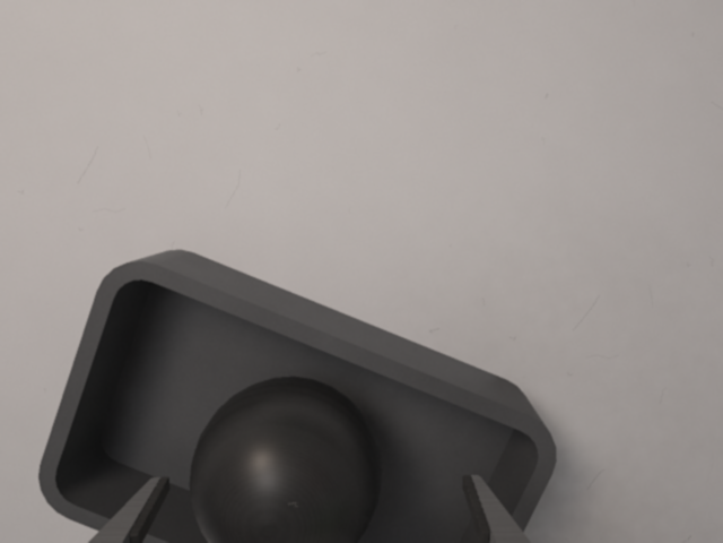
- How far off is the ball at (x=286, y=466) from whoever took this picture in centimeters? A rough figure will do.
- 17 centimetres.
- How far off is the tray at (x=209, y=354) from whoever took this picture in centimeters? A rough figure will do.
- 23 centimetres.
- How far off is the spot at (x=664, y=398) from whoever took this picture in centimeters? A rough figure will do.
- 22 centimetres.
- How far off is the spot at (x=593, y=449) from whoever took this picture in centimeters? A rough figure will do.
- 23 centimetres.
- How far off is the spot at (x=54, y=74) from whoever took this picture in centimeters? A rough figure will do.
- 21 centimetres.
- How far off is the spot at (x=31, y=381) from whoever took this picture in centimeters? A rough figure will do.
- 23 centimetres.
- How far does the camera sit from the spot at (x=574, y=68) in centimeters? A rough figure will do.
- 21 centimetres.
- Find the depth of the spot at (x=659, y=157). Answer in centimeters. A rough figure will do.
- 21 centimetres.
